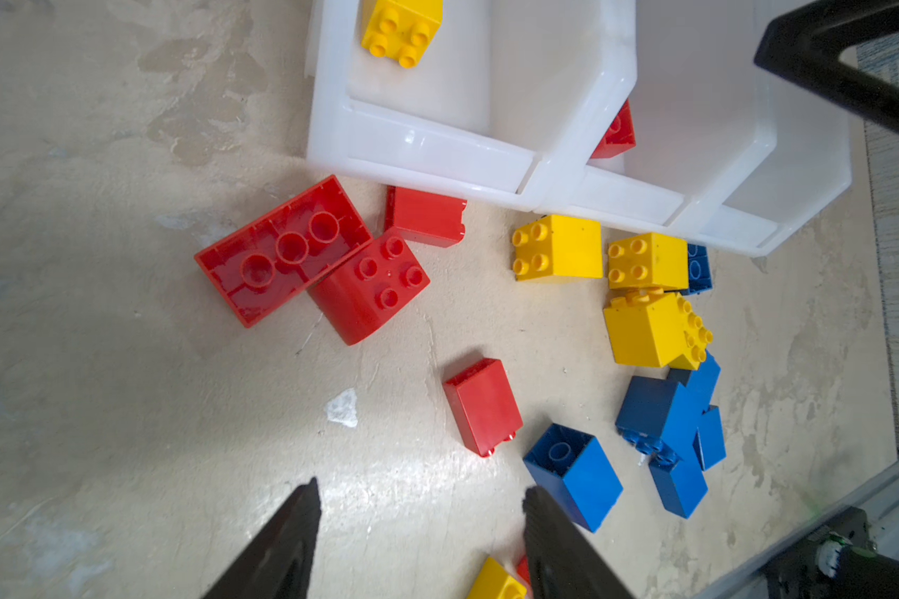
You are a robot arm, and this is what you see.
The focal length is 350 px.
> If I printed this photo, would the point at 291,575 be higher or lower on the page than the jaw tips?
In the photo, the point at 291,575 appears lower than the jaw tips.
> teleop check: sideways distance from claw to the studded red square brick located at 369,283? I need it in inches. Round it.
1 inch left.
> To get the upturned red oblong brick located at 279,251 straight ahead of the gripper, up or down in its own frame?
The gripper should go up.
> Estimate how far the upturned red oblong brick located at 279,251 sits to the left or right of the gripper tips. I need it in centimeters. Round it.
6 centimeters left.
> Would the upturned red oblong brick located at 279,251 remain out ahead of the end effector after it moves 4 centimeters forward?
Yes.
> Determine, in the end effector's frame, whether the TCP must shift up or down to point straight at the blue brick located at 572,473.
Move the gripper down.
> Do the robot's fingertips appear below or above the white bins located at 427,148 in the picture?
The robot's fingertips appear below the white bins located at 427,148 in the picture.
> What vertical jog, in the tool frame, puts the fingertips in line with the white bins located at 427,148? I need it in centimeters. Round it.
Go 8 centimeters up.
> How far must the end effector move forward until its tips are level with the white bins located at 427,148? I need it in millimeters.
102 millimeters.
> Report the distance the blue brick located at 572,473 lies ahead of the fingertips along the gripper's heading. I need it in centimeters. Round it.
7 centimeters.
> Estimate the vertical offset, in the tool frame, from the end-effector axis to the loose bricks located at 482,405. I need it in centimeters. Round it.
Move the gripper 4 centimeters down.
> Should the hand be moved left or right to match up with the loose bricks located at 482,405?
Right.
